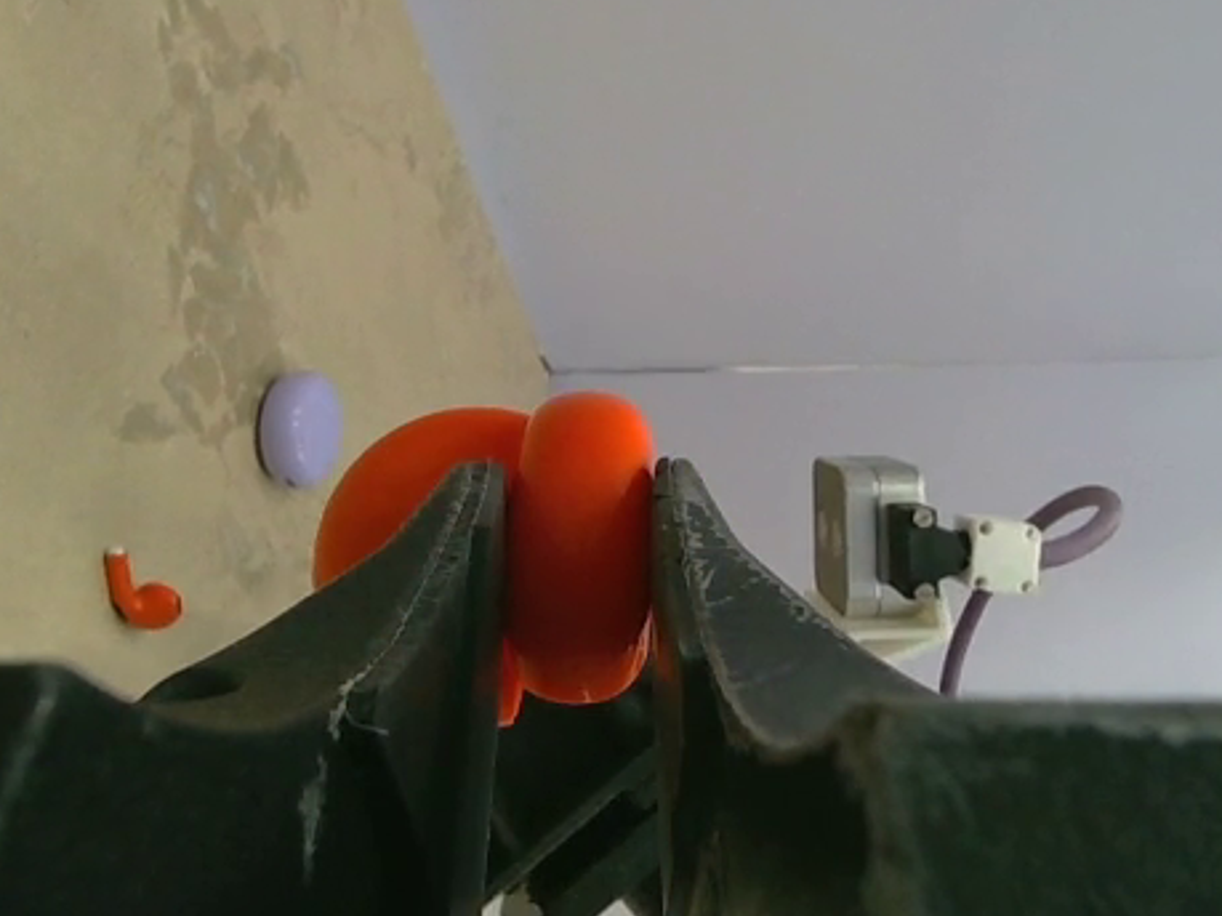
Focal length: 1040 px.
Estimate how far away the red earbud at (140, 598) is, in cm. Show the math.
Physical span ~ 2.7 cm
Edges: (105, 569), (171, 623)
Span in the image = sqrt((171 - 105)**2 + (623 - 569)**2) = 85 px
Distance = focal length * physical span / span in the image = 1040 * 2.7 / 85 = 33.0 cm
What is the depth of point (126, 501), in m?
0.335
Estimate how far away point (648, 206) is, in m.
0.814
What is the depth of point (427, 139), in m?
0.653
